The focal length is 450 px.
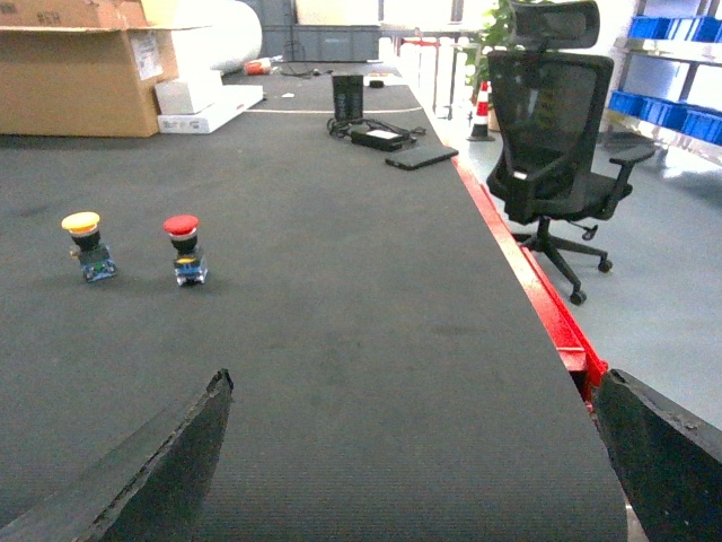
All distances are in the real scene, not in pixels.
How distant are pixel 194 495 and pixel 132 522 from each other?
0.067 ft

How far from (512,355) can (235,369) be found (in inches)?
10.54

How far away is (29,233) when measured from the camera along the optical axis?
2.225 ft

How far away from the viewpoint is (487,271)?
1.951 ft

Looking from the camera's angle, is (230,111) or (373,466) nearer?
(373,466)

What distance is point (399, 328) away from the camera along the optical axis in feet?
1.584

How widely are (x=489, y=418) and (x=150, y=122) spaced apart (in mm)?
1151

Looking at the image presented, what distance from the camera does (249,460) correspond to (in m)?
0.345

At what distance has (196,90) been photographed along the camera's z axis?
1199 millimetres

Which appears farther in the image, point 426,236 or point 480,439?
point 426,236

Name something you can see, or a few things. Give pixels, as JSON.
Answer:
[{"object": "black mesh office chair", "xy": [553, 148]}]

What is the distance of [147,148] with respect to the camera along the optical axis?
108.1 cm

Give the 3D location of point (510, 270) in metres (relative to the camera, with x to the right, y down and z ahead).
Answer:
(0.188, -0.013, 0.598)

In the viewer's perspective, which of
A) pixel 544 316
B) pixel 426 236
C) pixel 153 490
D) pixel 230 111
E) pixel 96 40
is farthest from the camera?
pixel 230 111

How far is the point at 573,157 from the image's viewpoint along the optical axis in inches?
67.00

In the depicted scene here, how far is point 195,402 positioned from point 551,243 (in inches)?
87.07

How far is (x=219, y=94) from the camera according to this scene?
4.462ft

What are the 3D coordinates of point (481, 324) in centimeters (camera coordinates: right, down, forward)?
(12.2, 4.8, 48.9)
